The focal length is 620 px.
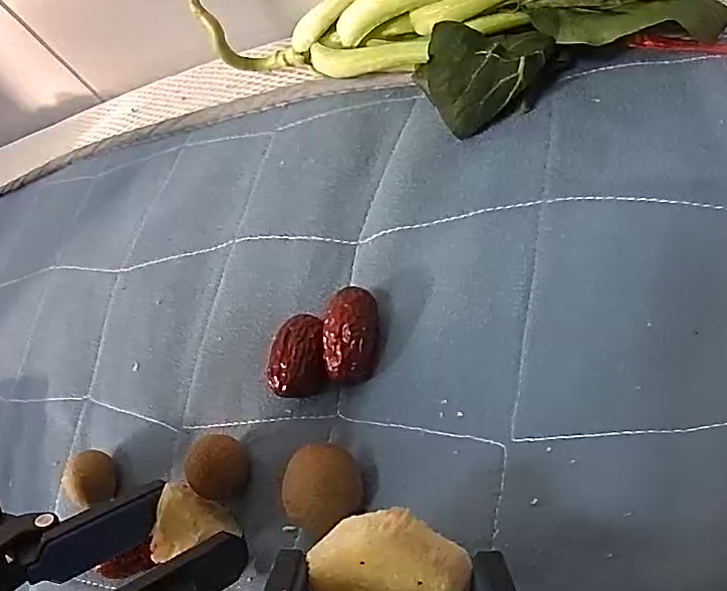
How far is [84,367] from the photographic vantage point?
0.257 metres

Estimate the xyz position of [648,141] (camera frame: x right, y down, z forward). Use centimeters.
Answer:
(8.9, -5.2, 17.8)

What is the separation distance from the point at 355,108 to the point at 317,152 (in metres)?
0.027

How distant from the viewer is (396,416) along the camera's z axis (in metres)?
0.174

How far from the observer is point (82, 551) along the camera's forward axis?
168 mm

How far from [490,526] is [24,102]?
1.503 ft

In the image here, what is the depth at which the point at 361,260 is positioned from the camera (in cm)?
21.1

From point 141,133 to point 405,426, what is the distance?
0.819 ft

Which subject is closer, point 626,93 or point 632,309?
point 632,309

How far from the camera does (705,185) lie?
160 millimetres

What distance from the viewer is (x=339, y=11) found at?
0.259m

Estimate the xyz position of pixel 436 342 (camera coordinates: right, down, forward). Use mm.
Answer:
(21, 13, 179)

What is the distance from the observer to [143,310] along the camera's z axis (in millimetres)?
255

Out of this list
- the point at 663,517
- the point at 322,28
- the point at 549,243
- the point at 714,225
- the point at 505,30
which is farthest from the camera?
the point at 322,28

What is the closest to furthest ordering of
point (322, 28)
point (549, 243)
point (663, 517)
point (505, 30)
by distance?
1. point (663, 517)
2. point (549, 243)
3. point (505, 30)
4. point (322, 28)

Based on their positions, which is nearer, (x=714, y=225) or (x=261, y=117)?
(x=714, y=225)

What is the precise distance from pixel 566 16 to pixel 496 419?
14.7 cm

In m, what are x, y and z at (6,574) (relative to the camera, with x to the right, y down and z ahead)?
(-0.111, 0.080, 0.152)

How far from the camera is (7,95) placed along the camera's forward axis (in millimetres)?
414

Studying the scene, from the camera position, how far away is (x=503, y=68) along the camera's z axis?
197 mm

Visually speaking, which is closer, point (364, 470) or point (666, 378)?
point (666, 378)

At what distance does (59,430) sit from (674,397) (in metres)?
0.241

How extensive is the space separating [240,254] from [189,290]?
0.088 feet
